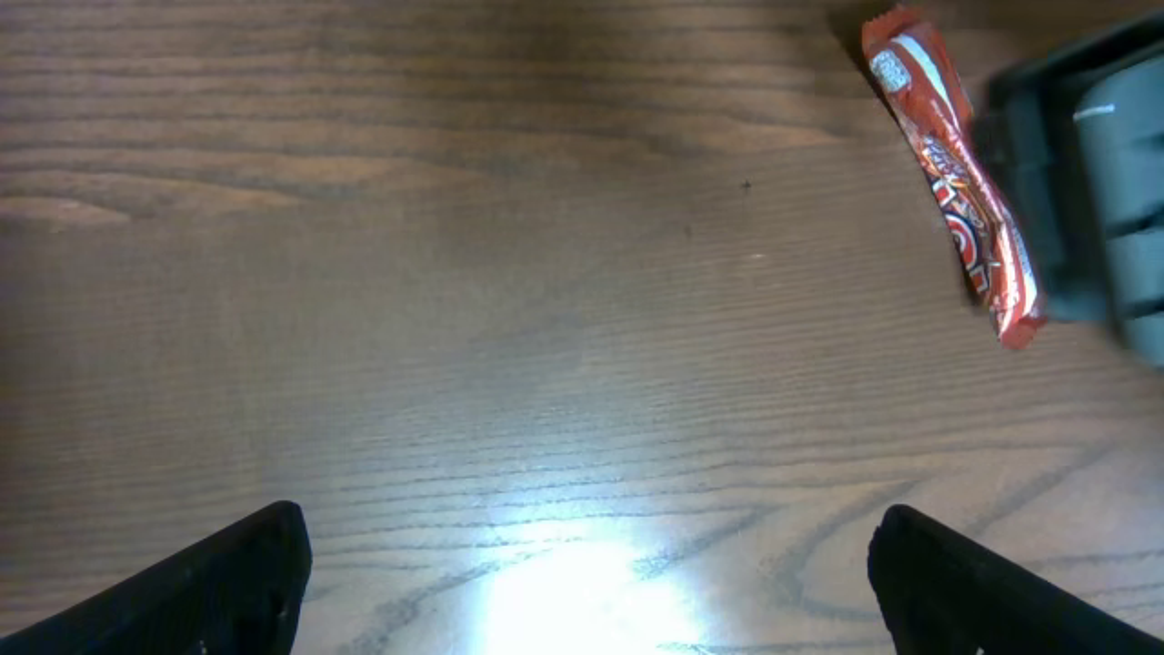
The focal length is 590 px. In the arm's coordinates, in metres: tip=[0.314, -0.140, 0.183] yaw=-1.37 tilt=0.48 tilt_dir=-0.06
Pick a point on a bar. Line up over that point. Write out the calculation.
Bar: at (953, 173)
Going straight down, the gripper lands at: (532, 402)
Error right in the image ≈ 0.216 m
Error up in the image ≈ 0.116 m
Image right, in the arm's axes = (cos(yaw), sin(yaw)) = (cos(-1.37), sin(-1.37)) = (0.199, -0.980)
Image up, in the arm's axes = (-sin(yaw), cos(yaw)) = (0.980, 0.199)
Move = error right * image right + error up * image up = 0.216 * (0.199, -0.980) + 0.116 * (0.980, 0.199) = (0.157, -0.189) m
Target = tip + move = (0.314, -0.140) + (0.157, -0.189) = (0.471, -0.329) m
Distance to move = sqrt(0.157^2 + (-0.189)^2) = 0.246 m
Lined up to begin with (within 0.02 m)? 0.246 >= 0.02, so no
